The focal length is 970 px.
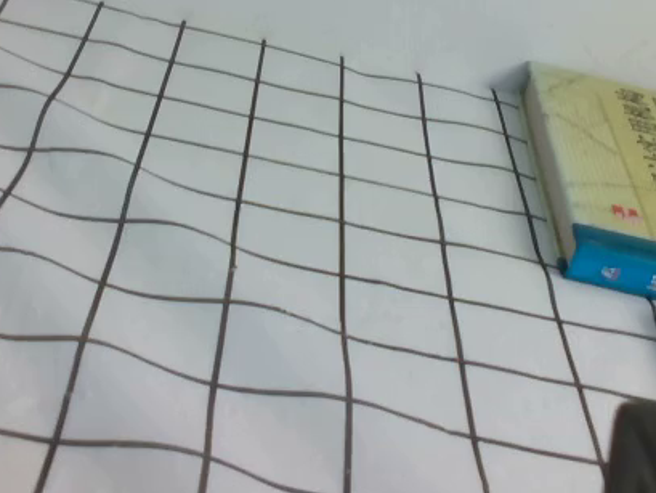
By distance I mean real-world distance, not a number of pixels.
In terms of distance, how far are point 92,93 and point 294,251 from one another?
13.7 cm

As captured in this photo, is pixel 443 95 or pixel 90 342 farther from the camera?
pixel 443 95

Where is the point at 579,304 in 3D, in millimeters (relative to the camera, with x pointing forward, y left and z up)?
(425, -108, -25)

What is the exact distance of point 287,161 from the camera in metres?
0.46

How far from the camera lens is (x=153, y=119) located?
1.502 feet

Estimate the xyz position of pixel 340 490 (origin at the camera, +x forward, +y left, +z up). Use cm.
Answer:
(31.3, -0.4, -7.7)

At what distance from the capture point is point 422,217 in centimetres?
44.9

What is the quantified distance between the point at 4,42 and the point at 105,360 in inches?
8.63

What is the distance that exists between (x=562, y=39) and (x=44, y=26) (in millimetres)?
285

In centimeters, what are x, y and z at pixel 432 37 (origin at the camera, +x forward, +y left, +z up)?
(55.3, -5.9, 11.9)

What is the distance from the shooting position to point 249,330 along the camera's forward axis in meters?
0.36

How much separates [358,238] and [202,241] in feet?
0.23

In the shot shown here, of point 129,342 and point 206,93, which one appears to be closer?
point 129,342

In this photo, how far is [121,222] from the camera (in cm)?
38.8

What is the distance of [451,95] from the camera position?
557mm

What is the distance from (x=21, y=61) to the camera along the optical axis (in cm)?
46.5

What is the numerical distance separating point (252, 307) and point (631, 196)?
202mm

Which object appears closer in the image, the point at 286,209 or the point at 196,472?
the point at 196,472

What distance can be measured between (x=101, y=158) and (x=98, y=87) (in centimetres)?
6.3

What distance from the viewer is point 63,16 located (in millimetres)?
510

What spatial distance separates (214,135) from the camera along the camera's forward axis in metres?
0.46
